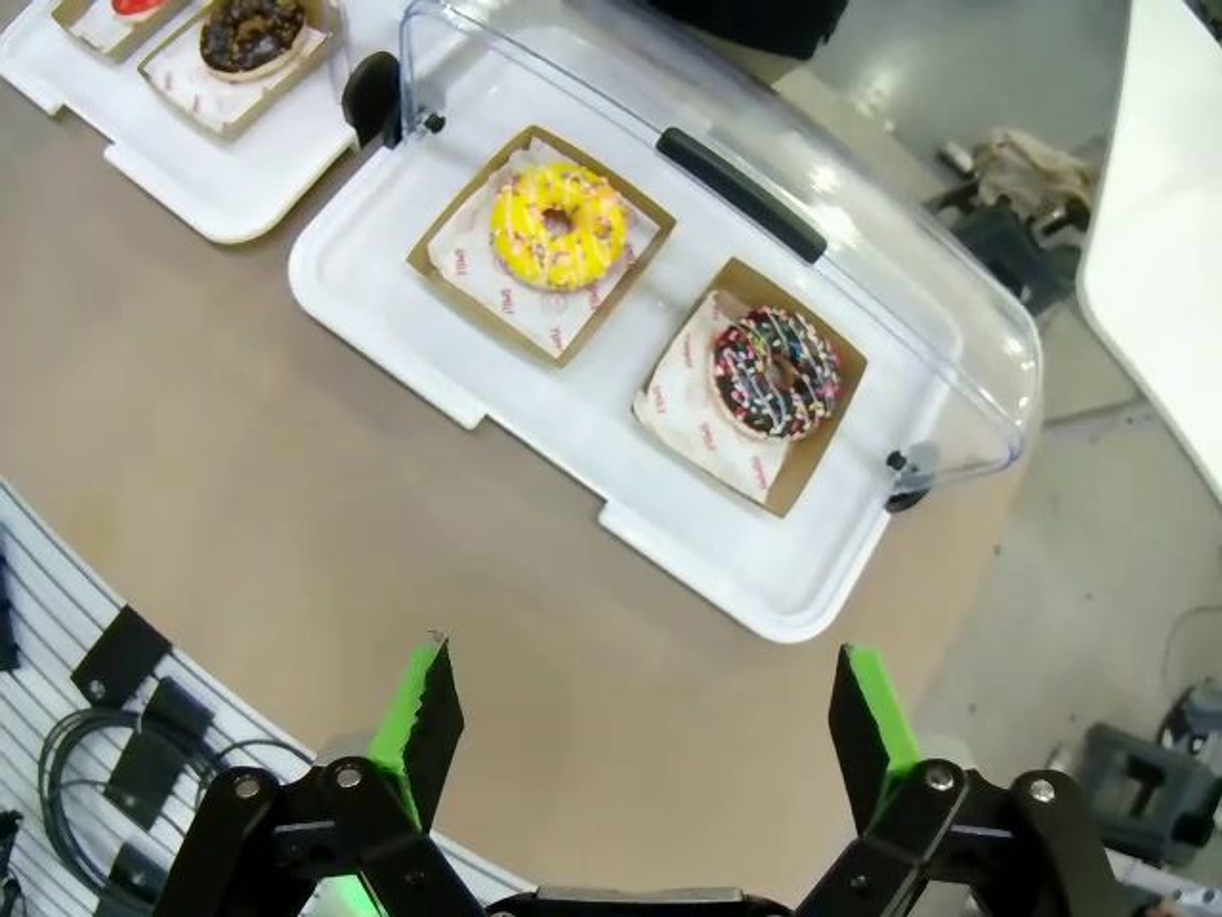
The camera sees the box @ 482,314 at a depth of 46 centimeters.
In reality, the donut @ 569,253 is 9 centimeters wide.
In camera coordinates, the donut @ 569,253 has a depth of 45 centimeters.
